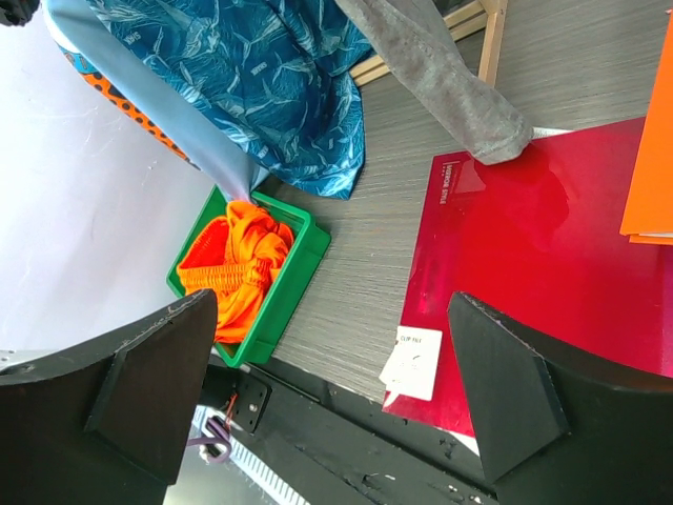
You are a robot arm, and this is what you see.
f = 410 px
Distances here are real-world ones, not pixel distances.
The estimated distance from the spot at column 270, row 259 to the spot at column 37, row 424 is 57.5 centimeters.
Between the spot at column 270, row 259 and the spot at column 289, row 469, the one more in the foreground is the spot at column 289, row 469.
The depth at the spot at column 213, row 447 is 63.9 centimeters.
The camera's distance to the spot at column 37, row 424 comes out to 6.1 centimeters.
